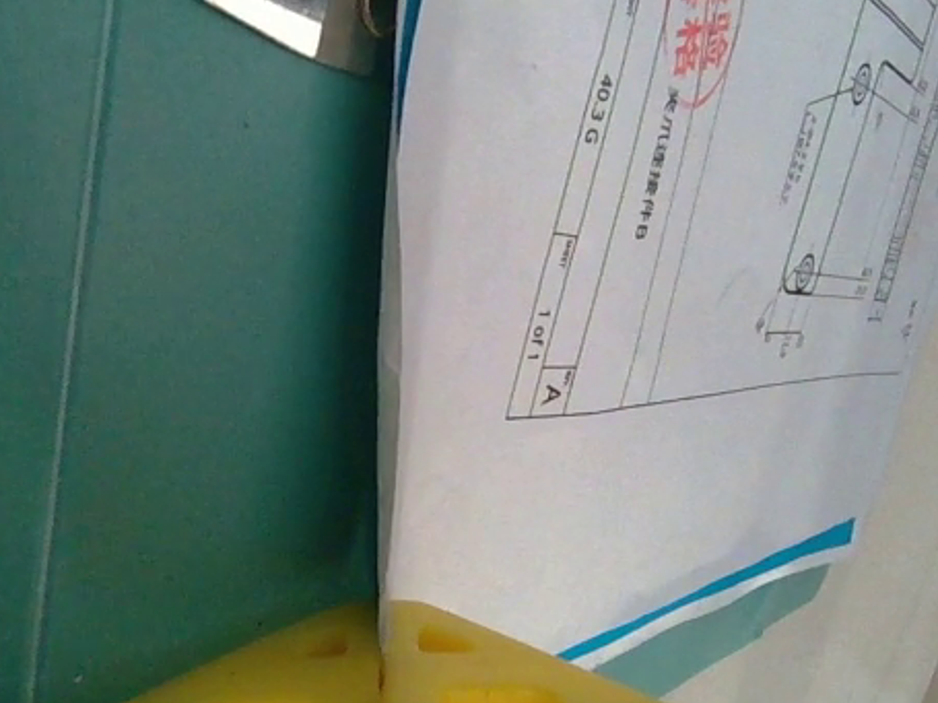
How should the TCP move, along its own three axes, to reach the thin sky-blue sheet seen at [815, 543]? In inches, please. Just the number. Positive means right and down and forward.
4.6, 2.7, 4.0
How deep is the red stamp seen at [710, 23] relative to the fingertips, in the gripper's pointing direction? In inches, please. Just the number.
2.0
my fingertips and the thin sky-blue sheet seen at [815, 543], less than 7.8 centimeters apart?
no
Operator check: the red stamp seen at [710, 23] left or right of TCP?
right
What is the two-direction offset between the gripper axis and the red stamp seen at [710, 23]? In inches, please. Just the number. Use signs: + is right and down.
1.8, -2.5
